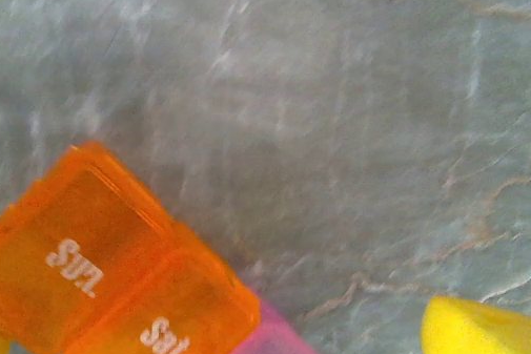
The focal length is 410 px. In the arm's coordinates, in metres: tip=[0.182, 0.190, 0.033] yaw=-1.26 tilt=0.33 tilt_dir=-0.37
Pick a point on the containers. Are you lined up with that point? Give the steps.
Containers: at (137, 302)
Going straight down, the gripper lands at: (216, 314)
Gap right in the picture ≈ -0.017 m
Gap up in the picture ≈ 0.005 m
Picture right, in the arm's axes = (cos(yaw), sin(yaw)) = (cos(-1.26), sin(-1.26)) = (0.306, -0.952)
Picture up, in the arm's axes = (-sin(yaw), cos(yaw)) = (0.952, 0.306)
Move = gap right × picture right + gap up × picture up = -0.017 × (0.306, -0.952) + 0.005 × (0.952, 0.306) = (0.000, 0.018) m
Goal = tip + move = (0.182, 0.190) + (0.000, 0.018) = (0.182, 0.208) m
Length of the move = √(0.000² + 0.018²) = 0.018 m
Lined up (within 0.02 m)? 0.018 < 0.02, so yes
